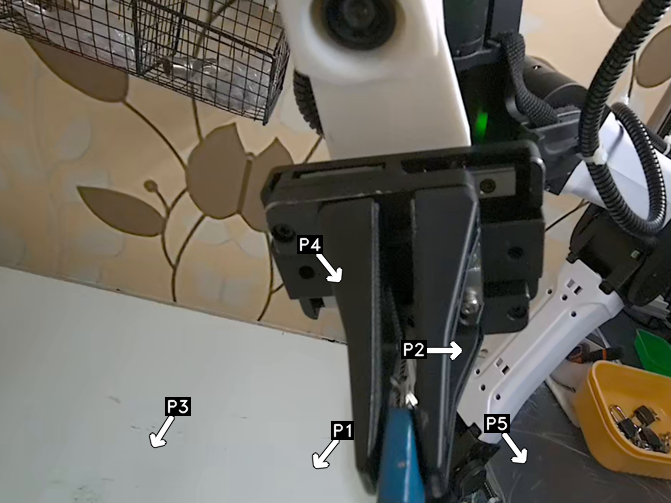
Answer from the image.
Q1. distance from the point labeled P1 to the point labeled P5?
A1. Around 307mm, point to point.

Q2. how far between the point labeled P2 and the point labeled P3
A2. Roughly 477mm.

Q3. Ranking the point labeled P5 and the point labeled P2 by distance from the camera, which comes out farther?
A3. The farther one is the point labeled P5.

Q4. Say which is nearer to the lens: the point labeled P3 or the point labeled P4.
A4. The point labeled P4, it seems.

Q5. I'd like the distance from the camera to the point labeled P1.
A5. Its depth is about 571mm.

